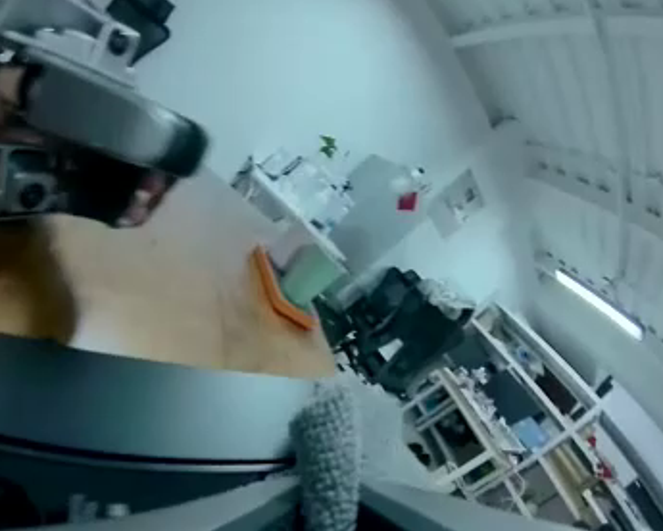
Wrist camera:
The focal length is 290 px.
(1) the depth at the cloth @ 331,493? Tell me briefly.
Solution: It's about 6.8cm away.
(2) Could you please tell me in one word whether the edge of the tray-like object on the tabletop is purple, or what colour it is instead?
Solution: Orange
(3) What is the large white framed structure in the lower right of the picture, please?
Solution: It is a shelving unit filled with various items.
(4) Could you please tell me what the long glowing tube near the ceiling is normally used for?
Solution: Lighting the room
